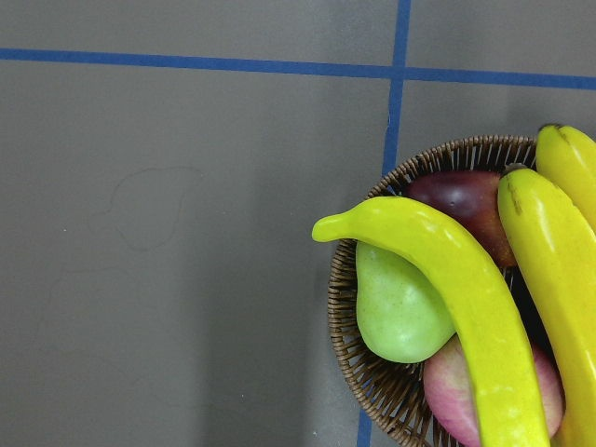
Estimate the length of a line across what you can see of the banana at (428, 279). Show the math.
True span ≈ 15.5 cm
Opposite edges: (364, 201), (545, 422)
Span in pixels = √((545 - 364)² + (422 - 201)²) = 286 px
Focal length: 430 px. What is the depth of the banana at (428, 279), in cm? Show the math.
Distance from the camera = focal length · true span / span in pixels = 430 · 15.5 / 286 = 23.3 cm
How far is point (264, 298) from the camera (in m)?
0.353
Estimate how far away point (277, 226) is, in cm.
35.4
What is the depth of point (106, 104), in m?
0.373
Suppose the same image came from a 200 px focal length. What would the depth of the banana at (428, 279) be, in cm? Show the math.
Distance from the camera = focal length · true span / span in pixels = 200 · 15.5 / 286 = 10.8 cm
